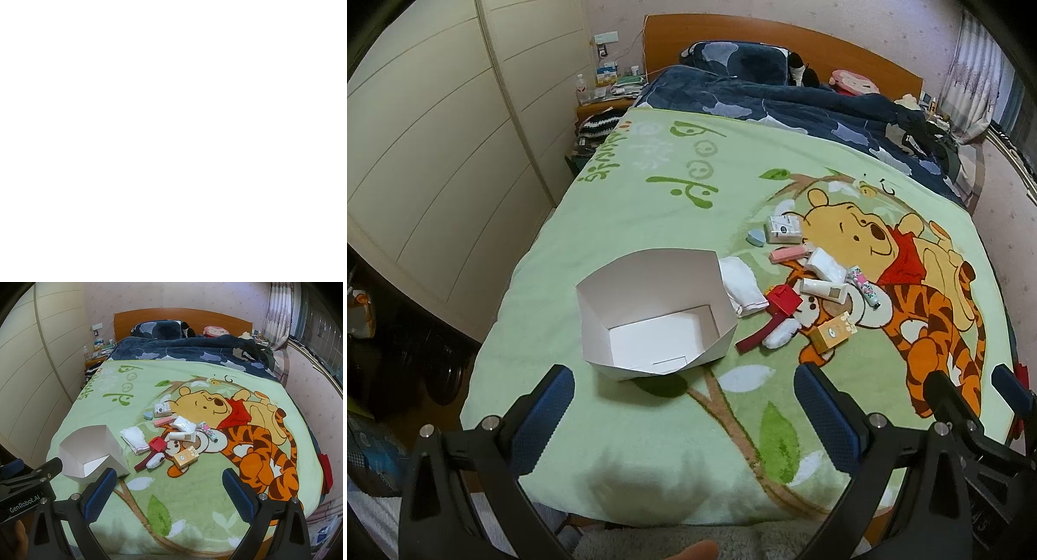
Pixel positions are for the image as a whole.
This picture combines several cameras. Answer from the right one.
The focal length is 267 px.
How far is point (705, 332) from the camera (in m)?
0.47
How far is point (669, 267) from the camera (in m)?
0.37
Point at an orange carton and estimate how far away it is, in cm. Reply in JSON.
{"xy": [832, 331], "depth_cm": 41.8}
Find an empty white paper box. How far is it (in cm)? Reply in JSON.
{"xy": [655, 316], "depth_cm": 48.6}
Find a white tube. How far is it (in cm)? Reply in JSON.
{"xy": [823, 289], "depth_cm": 48.7}
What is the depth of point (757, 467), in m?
0.35
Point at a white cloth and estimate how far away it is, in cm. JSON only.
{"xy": [742, 287], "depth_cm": 47.4}
